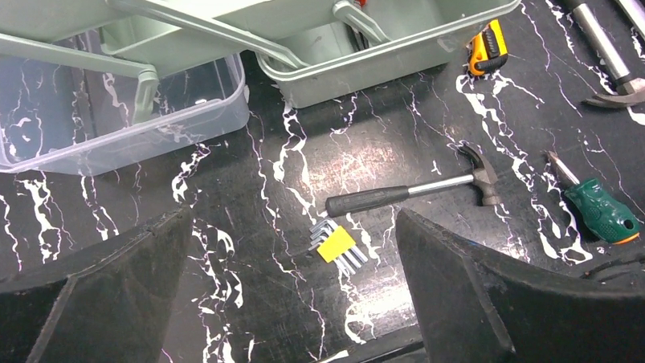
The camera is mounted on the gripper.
How far must you still advance to be level with the screwdriver at [610, 220]?
Options: 81 millimetres | 55 millimetres | 175 millimetres | 119 millimetres
=> 81 millimetres
Is the target, the screwdriver at [610, 220], left or right of where the fingers are?
Options: right | left
=> right
